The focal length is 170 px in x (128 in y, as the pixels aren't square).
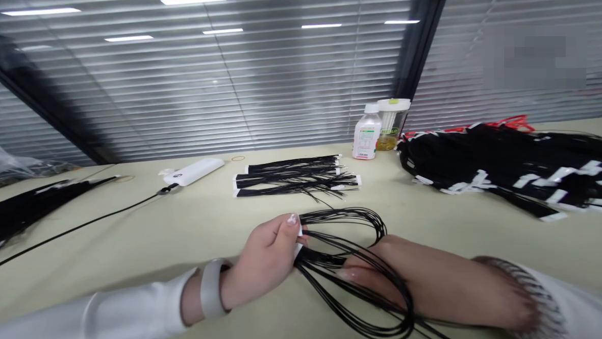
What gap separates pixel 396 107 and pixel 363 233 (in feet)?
1.35

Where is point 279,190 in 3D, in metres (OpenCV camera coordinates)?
(-0.047, 0.061, 0.362)

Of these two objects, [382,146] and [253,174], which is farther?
[382,146]

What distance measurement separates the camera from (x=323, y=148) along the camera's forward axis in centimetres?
60.6

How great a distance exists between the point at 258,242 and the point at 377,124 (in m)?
0.41

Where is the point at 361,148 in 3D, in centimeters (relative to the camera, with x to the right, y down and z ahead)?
(16.3, -7.7, 45.4)

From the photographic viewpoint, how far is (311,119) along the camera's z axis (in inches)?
25.03

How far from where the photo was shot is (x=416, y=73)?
0.48 meters

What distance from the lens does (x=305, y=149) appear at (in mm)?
608

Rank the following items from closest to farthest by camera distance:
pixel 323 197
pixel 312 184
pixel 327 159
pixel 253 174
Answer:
pixel 323 197, pixel 312 184, pixel 253 174, pixel 327 159

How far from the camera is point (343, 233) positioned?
0.820 feet

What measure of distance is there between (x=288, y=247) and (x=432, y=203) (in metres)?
0.27

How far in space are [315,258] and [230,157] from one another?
0.51 meters

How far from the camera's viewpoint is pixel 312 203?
0.32 m

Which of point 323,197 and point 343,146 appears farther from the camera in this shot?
point 343,146

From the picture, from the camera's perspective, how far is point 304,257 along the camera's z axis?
0.19 meters

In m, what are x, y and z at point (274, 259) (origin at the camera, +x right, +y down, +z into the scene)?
(-0.025, 0.112, 0.157)

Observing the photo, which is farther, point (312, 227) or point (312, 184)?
point (312, 184)

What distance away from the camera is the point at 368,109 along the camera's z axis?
0.40 meters

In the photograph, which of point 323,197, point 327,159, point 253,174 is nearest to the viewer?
point 323,197

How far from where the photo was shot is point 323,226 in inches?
10.51

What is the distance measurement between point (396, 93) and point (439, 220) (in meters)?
0.53

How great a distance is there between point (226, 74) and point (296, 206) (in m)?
0.52
